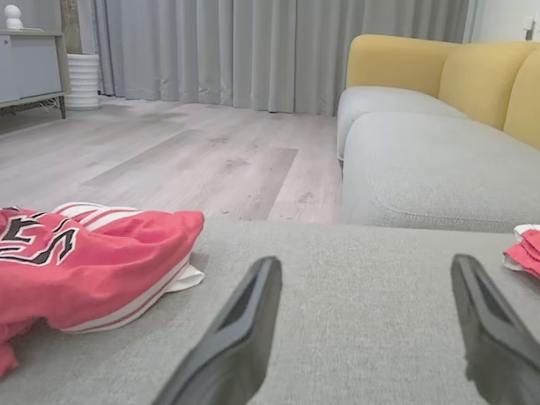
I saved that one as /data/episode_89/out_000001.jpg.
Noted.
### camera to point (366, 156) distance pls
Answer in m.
1.016

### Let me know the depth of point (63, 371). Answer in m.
0.277

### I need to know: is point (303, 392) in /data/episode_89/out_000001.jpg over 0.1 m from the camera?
Yes.

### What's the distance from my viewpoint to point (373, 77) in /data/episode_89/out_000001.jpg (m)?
2.797

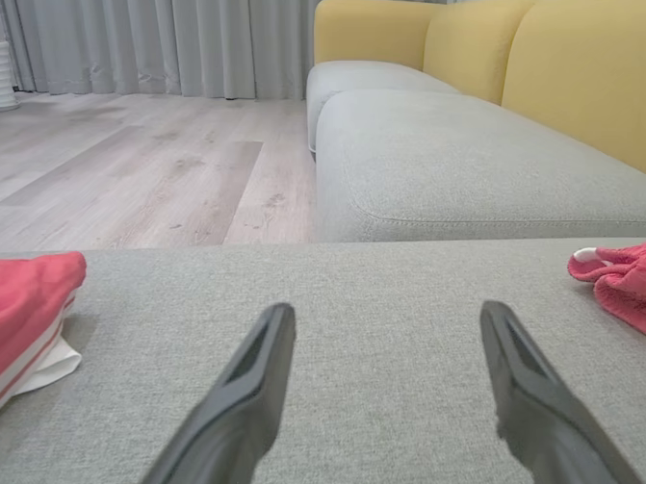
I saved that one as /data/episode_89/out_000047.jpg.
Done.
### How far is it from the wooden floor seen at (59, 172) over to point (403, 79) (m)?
1.329

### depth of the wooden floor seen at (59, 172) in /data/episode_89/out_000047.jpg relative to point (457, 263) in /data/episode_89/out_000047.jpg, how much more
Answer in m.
1.501

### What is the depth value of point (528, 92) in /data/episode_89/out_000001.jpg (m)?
1.391

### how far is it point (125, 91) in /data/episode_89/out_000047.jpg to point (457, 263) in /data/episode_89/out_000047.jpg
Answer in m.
3.701

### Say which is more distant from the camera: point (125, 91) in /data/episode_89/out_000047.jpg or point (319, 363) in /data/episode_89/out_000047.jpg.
point (125, 91) in /data/episode_89/out_000047.jpg

